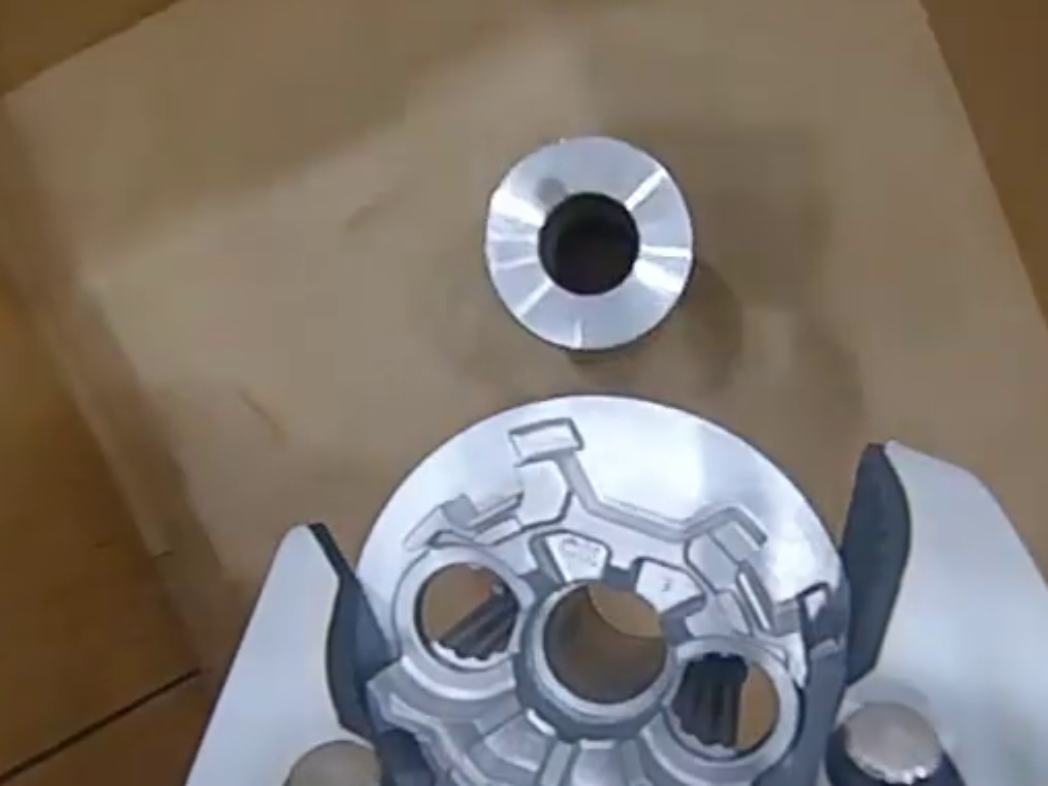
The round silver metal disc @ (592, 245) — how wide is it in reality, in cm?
Something like 3.9 cm.
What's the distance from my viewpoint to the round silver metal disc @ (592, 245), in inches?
7.8 in, roughly.
